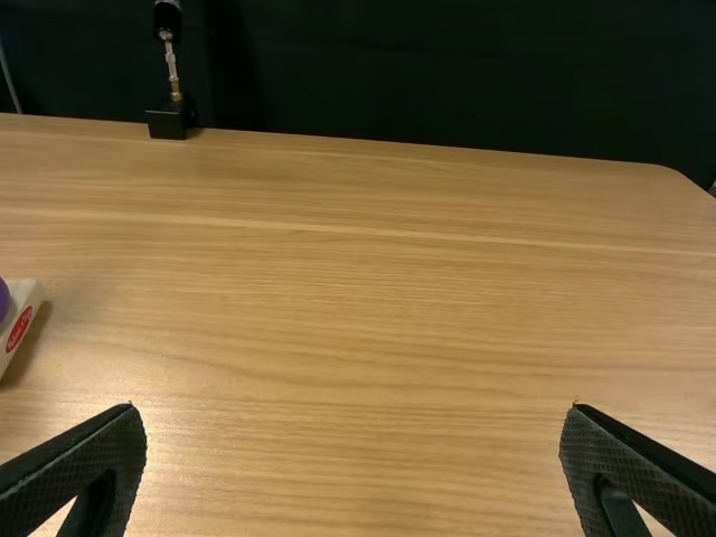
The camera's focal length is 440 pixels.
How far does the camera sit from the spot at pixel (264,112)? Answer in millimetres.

713 mm.

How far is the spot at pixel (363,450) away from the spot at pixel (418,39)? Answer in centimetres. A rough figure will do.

61 cm.

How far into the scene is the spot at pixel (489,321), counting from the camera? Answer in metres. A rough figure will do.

0.33 m.

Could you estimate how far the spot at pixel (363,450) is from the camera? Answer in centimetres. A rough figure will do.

24 cm.

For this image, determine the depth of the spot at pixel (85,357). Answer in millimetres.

276 mm.

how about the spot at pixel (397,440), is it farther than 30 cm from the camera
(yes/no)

No.

